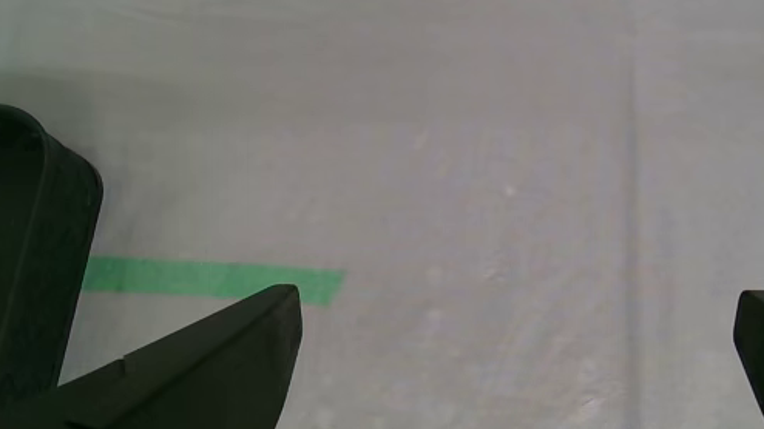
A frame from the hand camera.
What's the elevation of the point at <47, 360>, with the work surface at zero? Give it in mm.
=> 20 millimeters.
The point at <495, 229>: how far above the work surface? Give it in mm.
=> 0 millimeters.
